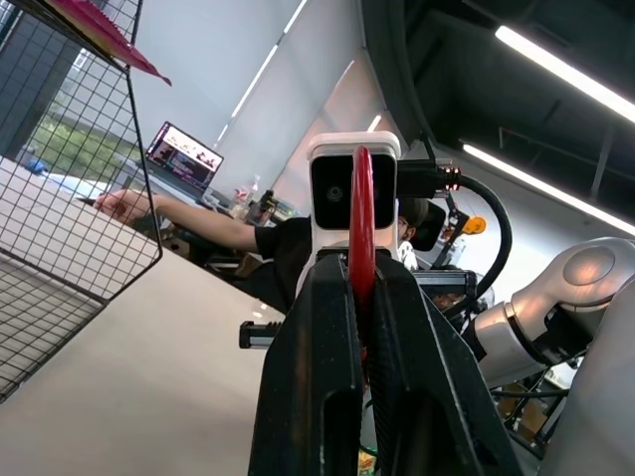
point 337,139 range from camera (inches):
7
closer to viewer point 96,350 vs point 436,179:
point 436,179
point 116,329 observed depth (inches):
14
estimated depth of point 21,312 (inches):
12
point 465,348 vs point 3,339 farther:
point 3,339
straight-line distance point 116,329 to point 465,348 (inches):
14
